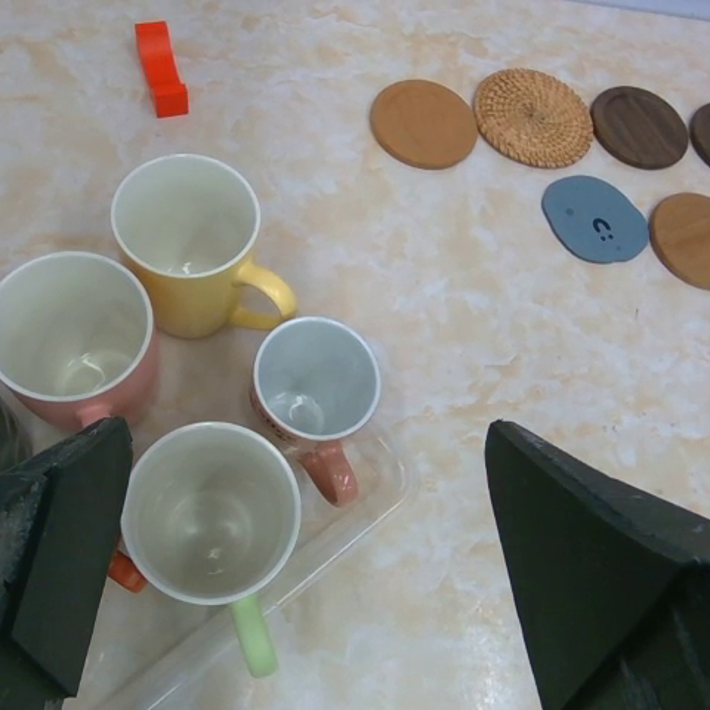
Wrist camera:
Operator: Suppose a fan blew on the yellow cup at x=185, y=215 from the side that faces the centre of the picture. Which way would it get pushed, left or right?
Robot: Left.
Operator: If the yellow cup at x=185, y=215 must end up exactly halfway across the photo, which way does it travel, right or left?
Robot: Right.
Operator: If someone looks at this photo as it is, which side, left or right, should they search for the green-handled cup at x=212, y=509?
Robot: Left.
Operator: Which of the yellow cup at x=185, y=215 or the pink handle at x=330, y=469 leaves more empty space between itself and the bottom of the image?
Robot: The yellow cup.
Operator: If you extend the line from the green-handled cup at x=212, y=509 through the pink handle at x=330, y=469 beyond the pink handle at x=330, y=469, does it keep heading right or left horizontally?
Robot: Right.
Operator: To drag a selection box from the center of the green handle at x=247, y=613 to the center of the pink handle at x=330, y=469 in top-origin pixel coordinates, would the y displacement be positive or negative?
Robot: Negative.
